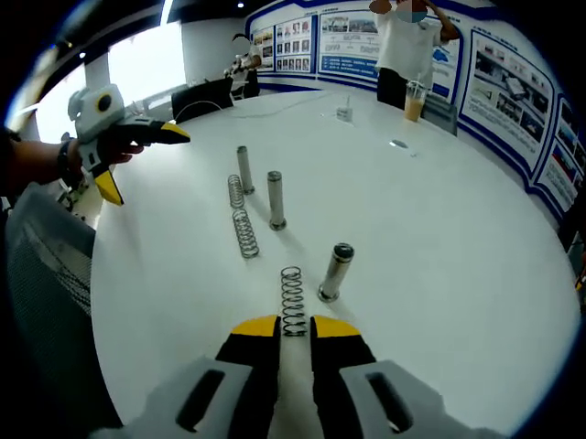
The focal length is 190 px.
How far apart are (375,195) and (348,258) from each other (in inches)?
6.33

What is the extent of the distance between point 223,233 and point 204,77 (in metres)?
4.773

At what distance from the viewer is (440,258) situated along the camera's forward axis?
162mm

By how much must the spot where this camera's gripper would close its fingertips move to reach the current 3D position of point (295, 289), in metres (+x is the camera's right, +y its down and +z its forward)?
(-0.005, -0.012, 0.019)

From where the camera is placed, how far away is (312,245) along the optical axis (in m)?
0.173

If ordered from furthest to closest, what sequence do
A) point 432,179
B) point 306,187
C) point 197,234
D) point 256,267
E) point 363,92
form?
point 363,92
point 432,179
point 306,187
point 197,234
point 256,267

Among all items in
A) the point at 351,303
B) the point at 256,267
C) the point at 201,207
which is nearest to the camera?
the point at 351,303

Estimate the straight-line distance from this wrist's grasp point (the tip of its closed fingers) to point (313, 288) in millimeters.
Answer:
25

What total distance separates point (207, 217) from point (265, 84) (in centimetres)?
430.4

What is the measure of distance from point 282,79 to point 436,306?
152.72 inches

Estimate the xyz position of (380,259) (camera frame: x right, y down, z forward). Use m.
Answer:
(0.077, 0.031, 0.163)

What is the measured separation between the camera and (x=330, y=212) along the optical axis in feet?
0.668

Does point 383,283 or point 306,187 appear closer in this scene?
point 383,283

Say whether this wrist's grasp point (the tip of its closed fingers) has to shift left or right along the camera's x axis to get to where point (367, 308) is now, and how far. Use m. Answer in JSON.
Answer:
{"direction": "right", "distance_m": 0.051}

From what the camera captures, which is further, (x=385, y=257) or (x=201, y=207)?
(x=201, y=207)

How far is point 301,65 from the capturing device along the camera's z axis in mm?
2295

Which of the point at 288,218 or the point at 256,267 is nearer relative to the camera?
the point at 256,267

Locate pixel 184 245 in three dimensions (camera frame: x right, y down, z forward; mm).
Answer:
(-111, 20, 169)

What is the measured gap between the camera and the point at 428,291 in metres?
0.138

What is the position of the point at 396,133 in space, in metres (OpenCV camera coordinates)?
(0.262, -0.242, 0.418)

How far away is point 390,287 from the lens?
0.471 feet

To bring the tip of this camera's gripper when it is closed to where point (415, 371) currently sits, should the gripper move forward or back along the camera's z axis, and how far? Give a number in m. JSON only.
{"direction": "back", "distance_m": 0.034}

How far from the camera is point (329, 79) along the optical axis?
2.105 meters

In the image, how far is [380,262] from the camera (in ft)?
0.530

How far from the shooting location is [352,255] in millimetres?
97

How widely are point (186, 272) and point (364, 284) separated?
0.154 meters

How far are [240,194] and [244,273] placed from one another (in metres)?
0.103
